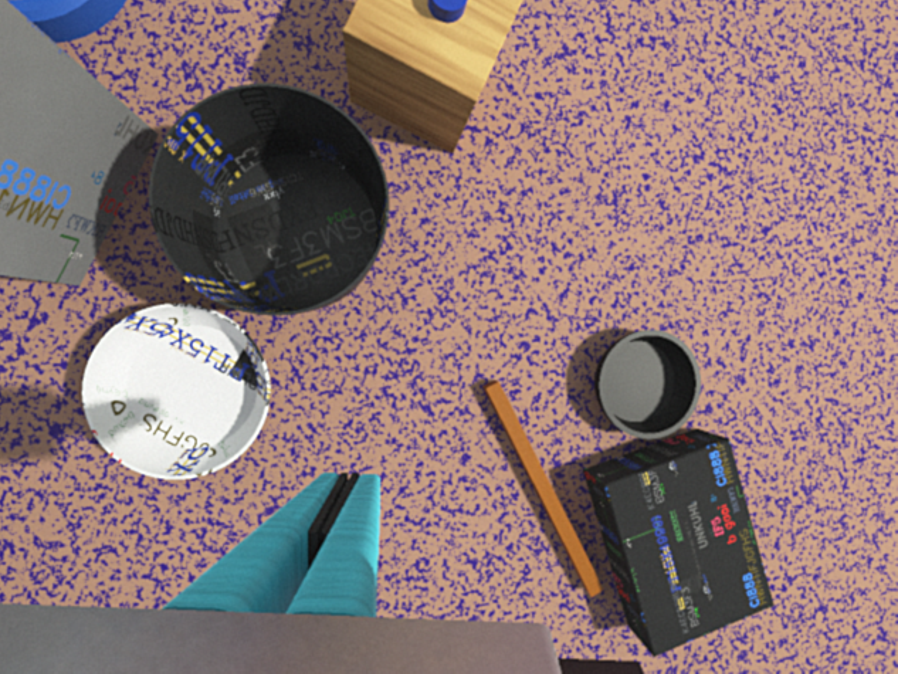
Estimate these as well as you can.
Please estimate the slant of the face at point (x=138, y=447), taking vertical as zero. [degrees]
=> 28 deg
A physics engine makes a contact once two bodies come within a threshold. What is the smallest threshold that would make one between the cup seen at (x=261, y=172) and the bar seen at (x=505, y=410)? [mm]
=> 87 mm
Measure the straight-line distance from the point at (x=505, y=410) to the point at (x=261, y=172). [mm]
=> 180 mm
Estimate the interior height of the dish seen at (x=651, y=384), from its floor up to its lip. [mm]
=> 15 mm
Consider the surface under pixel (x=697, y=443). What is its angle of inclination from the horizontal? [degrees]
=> 88 deg
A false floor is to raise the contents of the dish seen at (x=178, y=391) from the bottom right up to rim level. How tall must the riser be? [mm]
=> 18 mm
